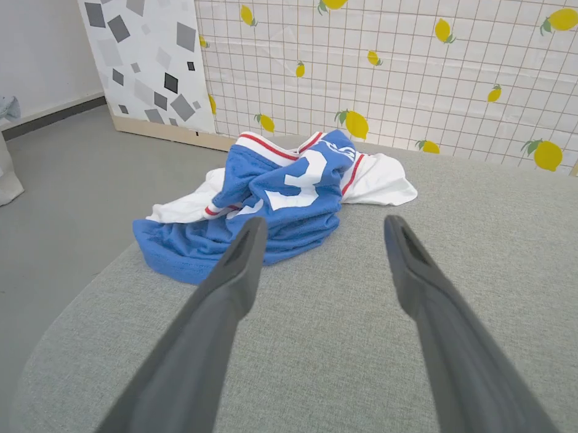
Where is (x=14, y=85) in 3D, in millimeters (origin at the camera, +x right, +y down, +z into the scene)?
(-1269, -607, 1396)

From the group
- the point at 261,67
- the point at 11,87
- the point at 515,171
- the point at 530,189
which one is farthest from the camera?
the point at 11,87

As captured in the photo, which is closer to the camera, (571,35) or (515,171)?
(515,171)

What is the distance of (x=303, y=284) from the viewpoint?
272mm

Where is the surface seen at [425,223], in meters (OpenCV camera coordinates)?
(0.150, 0.007, 0.320)

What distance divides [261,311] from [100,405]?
13.1cm

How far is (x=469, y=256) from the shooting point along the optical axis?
279 mm

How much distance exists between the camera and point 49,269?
2.708ft

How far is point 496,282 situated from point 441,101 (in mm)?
774

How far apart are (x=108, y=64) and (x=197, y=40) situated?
1.578 ft

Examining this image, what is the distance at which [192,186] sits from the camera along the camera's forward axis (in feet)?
3.616

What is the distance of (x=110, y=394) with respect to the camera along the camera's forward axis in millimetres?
226

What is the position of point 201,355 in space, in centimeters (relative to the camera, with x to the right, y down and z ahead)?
(-1.9, 3.0, 6.8)

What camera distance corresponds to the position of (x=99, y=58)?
4.060 feet

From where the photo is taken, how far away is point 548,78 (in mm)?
715

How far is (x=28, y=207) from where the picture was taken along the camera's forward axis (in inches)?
41.18

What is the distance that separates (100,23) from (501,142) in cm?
149.7

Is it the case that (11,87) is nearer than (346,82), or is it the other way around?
(346,82)

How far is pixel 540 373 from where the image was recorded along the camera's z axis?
0.197 m

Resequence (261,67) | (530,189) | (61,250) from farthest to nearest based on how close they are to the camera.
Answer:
(261,67) → (61,250) → (530,189)

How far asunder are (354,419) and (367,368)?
3.4 cm

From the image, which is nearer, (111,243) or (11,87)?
(111,243)

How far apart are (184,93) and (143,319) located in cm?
112.2
